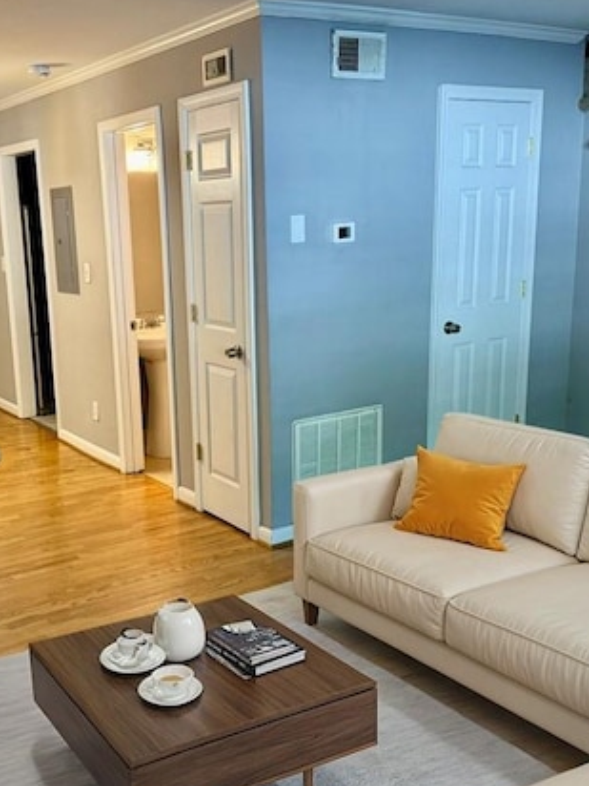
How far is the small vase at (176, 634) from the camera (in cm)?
225.6
